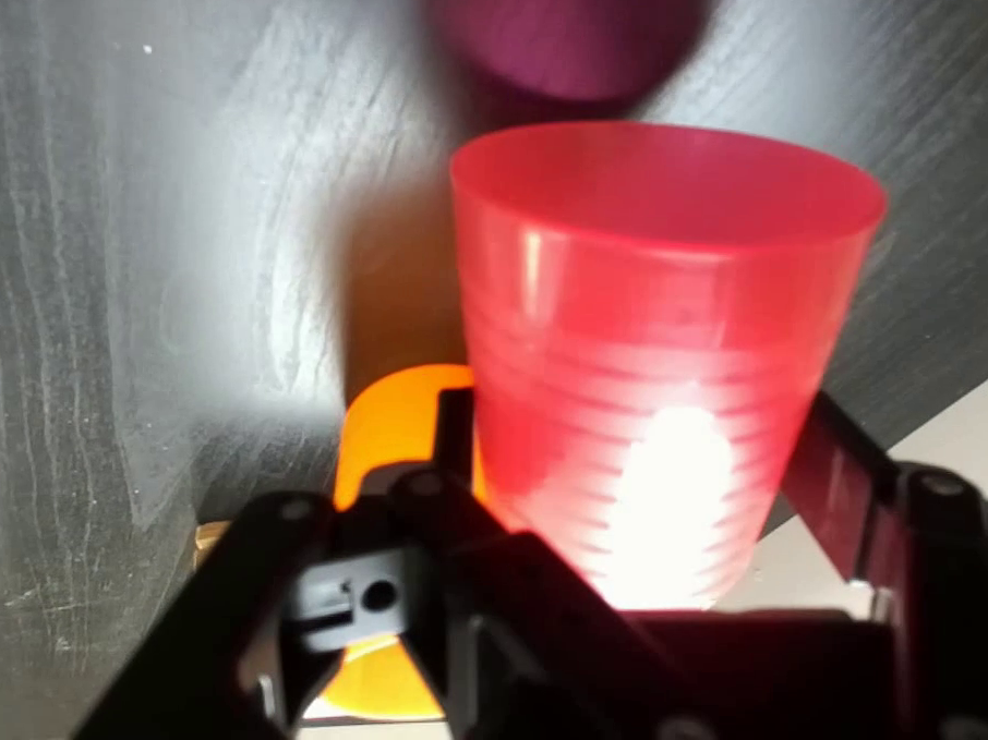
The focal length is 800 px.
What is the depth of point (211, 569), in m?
0.10
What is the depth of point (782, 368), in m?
0.13
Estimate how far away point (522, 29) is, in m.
0.16
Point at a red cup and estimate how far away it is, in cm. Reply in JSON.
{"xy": [661, 242], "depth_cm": 10.9}
